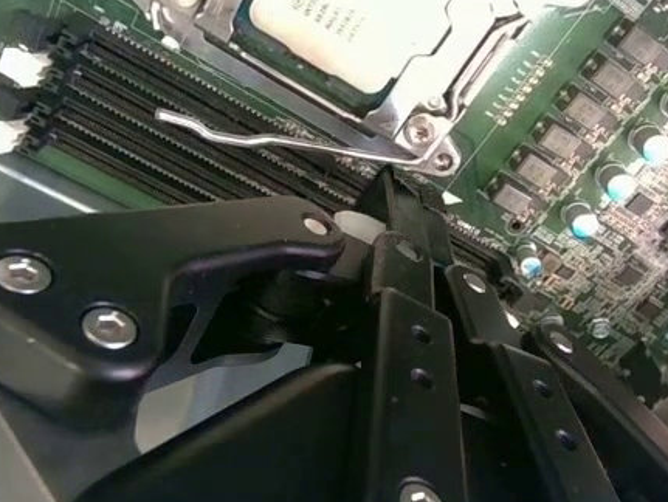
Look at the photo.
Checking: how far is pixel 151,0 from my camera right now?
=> 15.5 cm
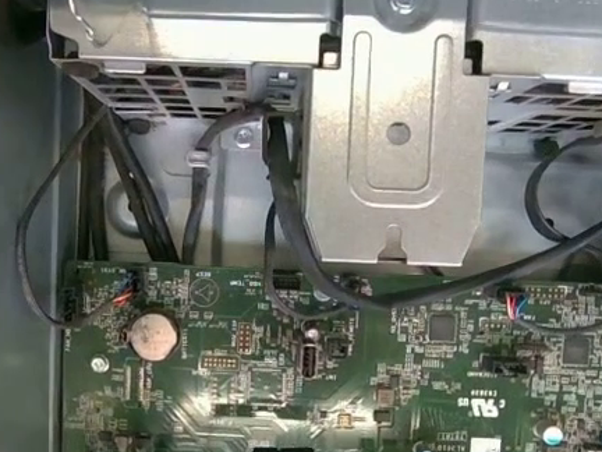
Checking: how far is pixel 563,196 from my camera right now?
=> 26.0 cm
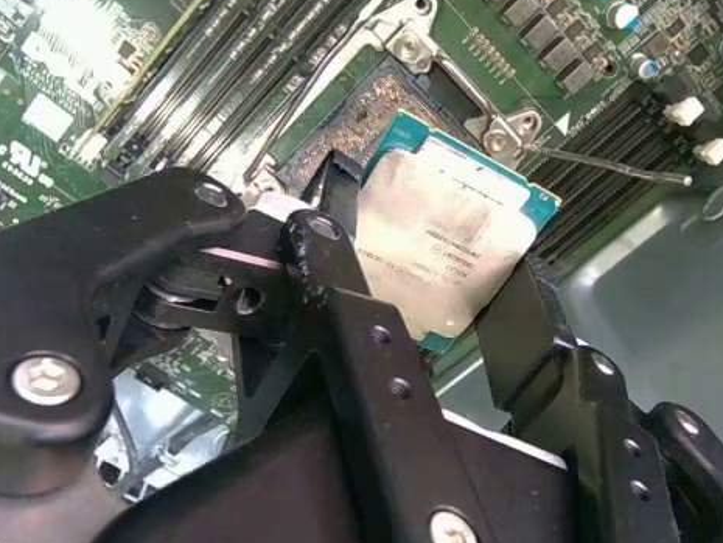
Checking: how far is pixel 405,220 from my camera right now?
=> 14.4 cm
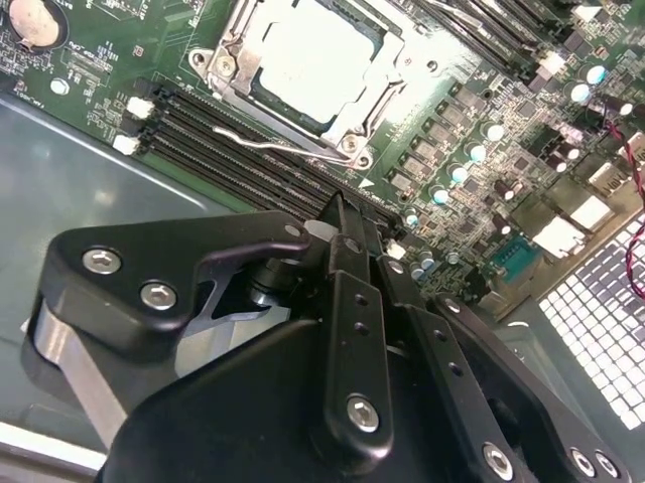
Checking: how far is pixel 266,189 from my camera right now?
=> 22.0 cm
